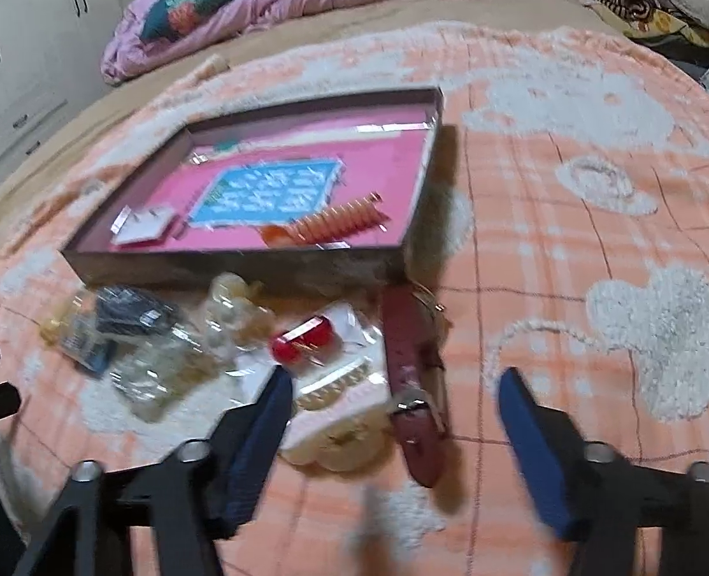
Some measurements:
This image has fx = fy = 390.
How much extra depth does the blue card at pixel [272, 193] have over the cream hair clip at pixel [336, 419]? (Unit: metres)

Looks like 0.153 meters.

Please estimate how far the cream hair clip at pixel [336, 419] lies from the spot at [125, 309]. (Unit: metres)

approx 0.156 meters

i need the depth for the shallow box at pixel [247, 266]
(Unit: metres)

The camera is 0.213 meters from the shallow box at pixel [247, 266].

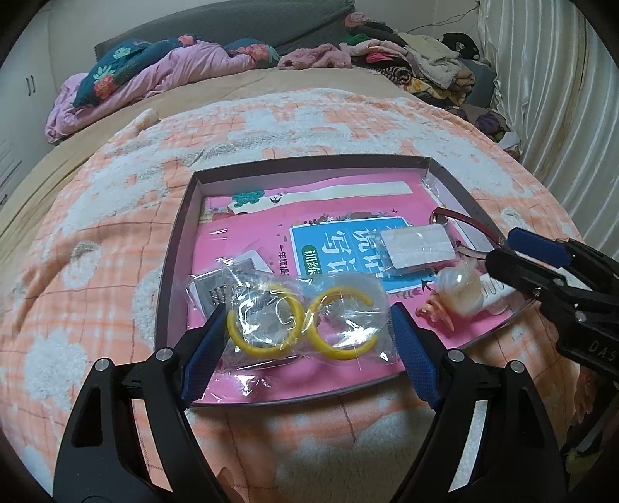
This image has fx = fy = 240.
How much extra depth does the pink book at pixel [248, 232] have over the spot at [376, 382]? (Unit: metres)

Looks like 0.112 meters.

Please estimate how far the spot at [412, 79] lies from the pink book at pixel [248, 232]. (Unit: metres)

approx 1.602 meters

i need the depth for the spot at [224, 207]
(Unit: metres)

The camera is 0.246 meters from the spot at [224, 207].

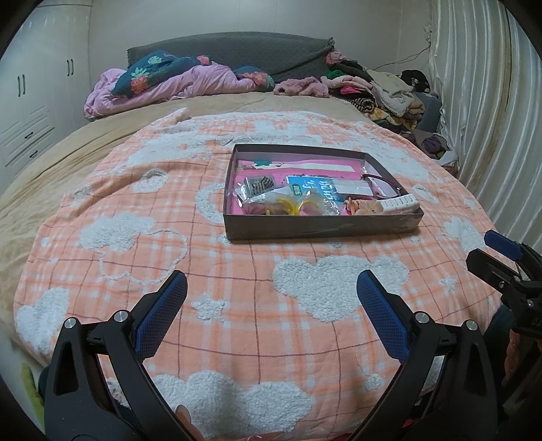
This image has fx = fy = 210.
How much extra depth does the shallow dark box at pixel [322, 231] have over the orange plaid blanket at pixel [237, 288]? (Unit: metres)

Looks like 0.054 meters.

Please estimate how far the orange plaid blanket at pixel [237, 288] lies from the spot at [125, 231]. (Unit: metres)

approx 0.186 meters

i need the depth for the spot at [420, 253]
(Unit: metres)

The camera is 0.256 meters from the spot at [420, 253].

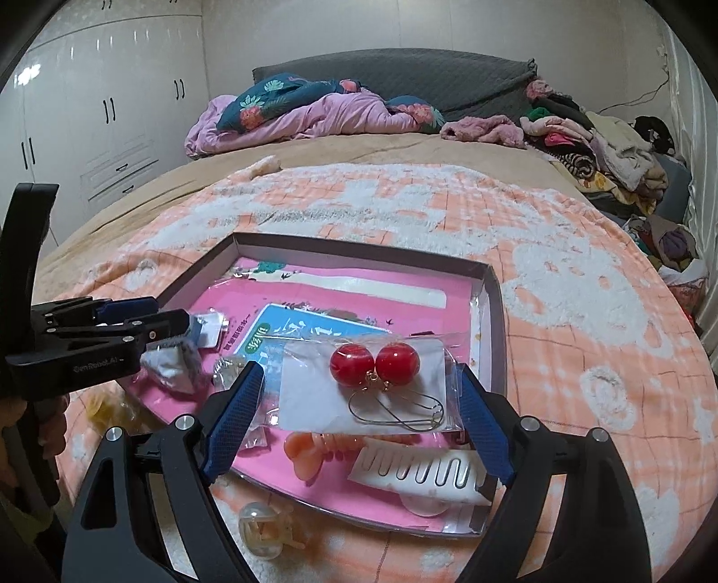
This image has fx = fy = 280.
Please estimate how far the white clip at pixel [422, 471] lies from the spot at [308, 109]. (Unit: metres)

approx 1.519 meters

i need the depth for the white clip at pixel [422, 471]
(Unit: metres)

The camera is 0.108 meters from the white clip at pixel [422, 471].

